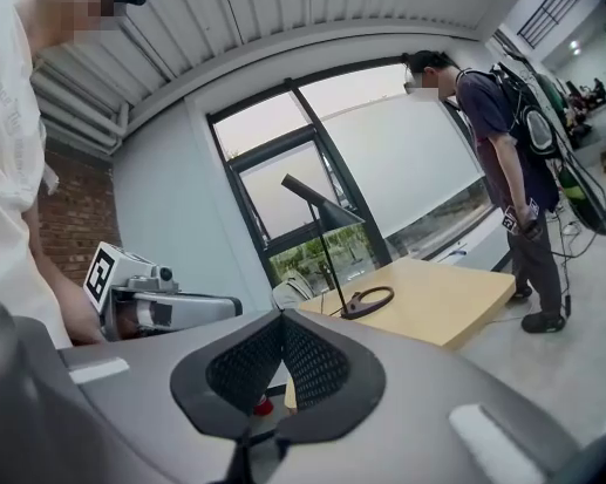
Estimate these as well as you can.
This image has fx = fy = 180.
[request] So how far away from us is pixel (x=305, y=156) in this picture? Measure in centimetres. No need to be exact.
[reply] Pixel (x=305, y=156) sits about 158 cm away.
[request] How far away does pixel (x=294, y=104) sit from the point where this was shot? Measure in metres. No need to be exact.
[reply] It's 1.52 m away.
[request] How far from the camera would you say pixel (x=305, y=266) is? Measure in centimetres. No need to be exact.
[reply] The depth is 161 cm.
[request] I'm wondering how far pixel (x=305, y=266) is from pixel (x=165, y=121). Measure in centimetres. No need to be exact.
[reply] Around 191 cm.
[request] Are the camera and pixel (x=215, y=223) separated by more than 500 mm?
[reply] yes
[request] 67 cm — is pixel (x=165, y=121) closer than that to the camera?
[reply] no
